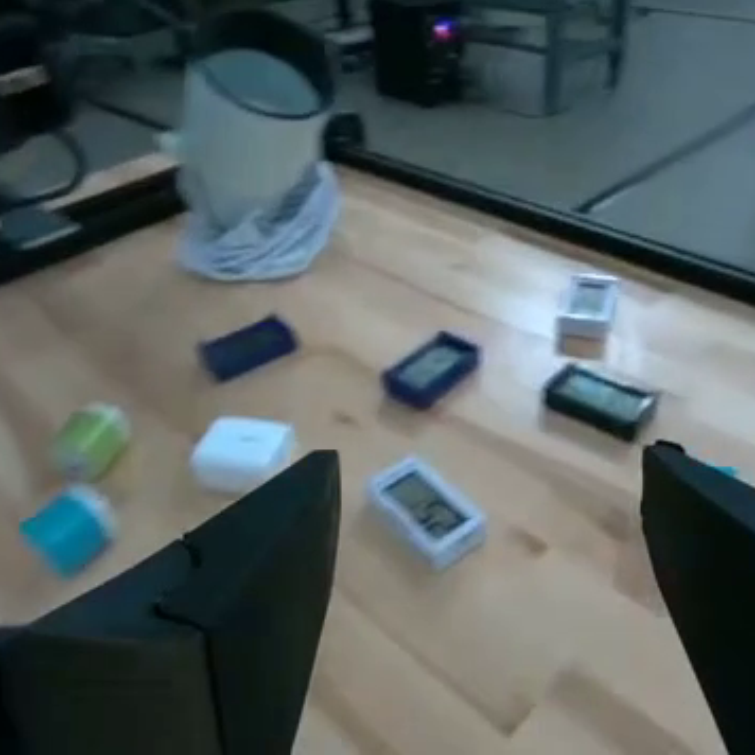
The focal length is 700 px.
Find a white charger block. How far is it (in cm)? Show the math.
Pixel: (242, 450)
Edges: (191, 455), (289, 455)
Size in pixels = 289 − 191 = 98 px
Real size ≈ 5.2 cm
Distance = focal length × real size / size in pixels = 700 × 5.2 / 98 = 37.1 cm
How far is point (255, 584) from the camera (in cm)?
6.9
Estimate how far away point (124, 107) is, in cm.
352.1
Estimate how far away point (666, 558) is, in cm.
9.5
